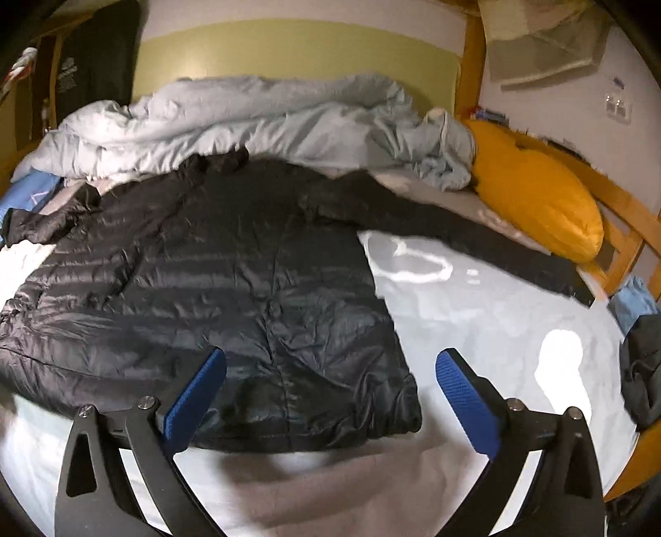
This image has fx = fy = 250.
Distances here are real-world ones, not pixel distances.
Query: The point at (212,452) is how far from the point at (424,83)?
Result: Around 51.5 inches
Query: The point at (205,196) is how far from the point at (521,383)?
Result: Around 20.9 inches
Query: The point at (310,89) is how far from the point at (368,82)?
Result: Around 9.3 inches
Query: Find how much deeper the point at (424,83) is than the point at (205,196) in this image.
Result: Around 17.0 inches
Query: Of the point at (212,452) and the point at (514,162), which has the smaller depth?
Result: The point at (212,452)
